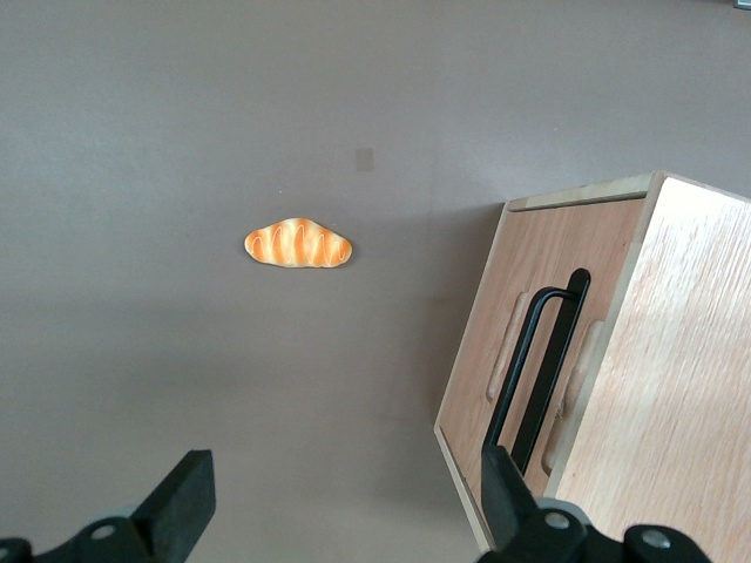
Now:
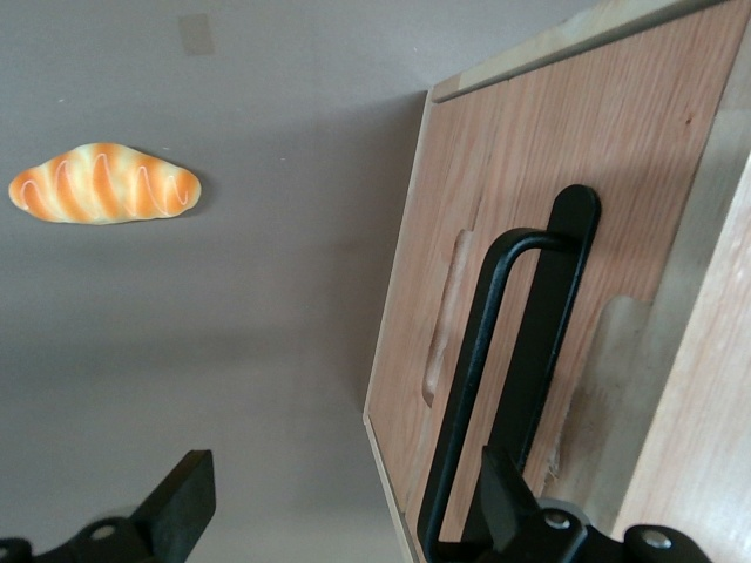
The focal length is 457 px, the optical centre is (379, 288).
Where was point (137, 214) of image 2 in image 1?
[312, 263]
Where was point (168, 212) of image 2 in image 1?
[330, 264]
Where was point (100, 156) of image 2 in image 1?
[300, 226]
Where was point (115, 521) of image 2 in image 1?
on the gripper
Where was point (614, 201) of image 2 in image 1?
[596, 276]
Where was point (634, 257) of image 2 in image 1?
[601, 302]
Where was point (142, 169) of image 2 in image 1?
[322, 236]
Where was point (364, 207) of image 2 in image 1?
[454, 274]
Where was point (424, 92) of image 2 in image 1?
[502, 203]
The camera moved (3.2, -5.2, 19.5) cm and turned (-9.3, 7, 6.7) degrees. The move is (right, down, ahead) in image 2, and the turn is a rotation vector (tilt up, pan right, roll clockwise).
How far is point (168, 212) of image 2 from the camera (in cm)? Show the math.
Match in image 1: (330, 264)
Lens distortion: small
Corrected for the turn = (330, 264) rotated by (9.3, -7, -6.7) degrees = (264, 197)
Disparity in x = 264 - 168 = 96 px
Pixels from centre = 264 - 379 = -115 px
Depth = (focal length * move right - pixels from centre * move ahead) / disparity = (457 * 3.2 - (-115) * 19.5) / 96 = (1462.4 - (-2242.5)) / 96 = 3704.9 / 96 = 38.6 cm
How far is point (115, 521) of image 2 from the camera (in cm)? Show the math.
Match in image 1: it moves with the camera, so can't triangulate
Estimated depth ~ 10.8 cm
